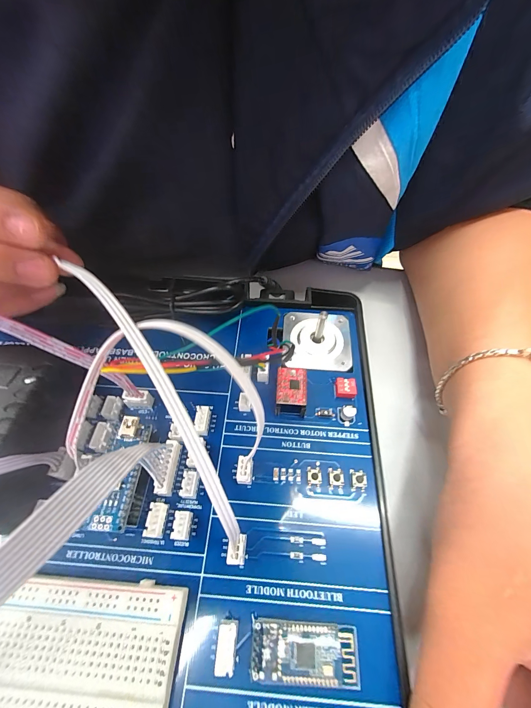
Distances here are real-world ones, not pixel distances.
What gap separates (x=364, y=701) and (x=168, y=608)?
0.074 m

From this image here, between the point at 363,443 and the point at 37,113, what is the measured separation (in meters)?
0.232

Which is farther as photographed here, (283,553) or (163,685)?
(283,553)

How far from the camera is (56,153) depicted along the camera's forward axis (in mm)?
157

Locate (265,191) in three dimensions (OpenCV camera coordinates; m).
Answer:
(0.000, -0.092, 0.165)

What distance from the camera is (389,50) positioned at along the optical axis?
11.5cm

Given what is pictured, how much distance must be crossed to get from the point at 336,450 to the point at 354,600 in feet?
0.189

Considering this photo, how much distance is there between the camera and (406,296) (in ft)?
0.818

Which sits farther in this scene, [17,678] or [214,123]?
[214,123]

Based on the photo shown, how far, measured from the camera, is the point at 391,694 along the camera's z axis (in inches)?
3.92

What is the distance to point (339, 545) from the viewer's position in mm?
124

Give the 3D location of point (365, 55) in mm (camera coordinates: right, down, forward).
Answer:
(40, -119, 116)

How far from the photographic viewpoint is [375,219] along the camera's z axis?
0.186 meters

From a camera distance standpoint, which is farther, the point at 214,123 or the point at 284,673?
the point at 214,123

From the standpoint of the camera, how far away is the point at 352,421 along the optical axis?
0.153 metres

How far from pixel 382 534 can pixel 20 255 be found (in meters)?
0.191

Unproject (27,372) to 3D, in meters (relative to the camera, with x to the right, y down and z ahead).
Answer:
(-0.107, 0.008, 0.130)

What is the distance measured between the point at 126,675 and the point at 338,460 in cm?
10.9

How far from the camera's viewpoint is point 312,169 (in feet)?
0.489

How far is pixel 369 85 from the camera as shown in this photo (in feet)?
0.405
